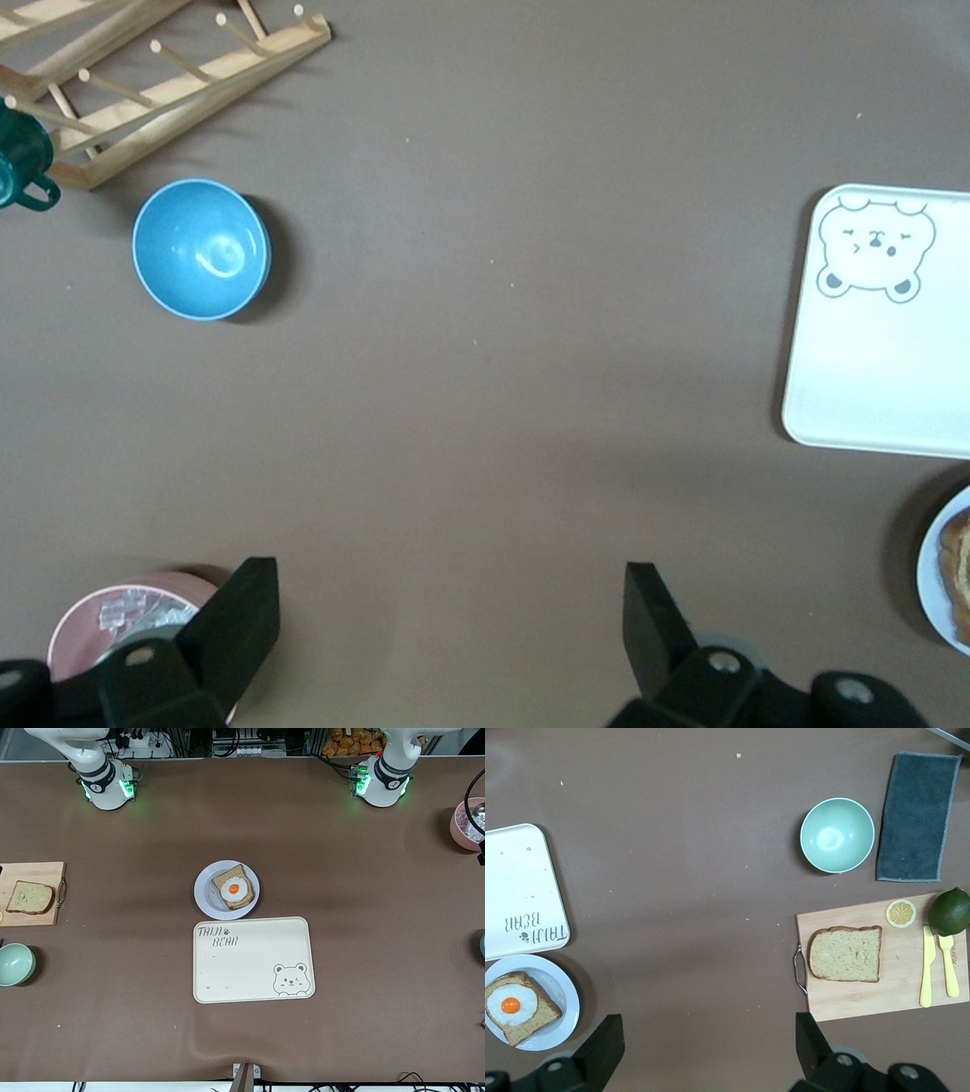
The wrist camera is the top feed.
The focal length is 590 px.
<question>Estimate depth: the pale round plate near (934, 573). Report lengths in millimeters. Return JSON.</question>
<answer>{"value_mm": 608}</answer>
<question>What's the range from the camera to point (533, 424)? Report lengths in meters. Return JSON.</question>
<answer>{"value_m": 0.635}</answer>
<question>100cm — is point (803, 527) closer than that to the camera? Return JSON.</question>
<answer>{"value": true}</answer>
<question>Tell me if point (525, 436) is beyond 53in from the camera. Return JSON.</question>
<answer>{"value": false}</answer>
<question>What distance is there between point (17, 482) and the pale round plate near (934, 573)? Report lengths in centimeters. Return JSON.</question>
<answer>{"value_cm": 101.1}</answer>
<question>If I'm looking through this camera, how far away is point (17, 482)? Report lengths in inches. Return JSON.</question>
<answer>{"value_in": 26.3}</answer>
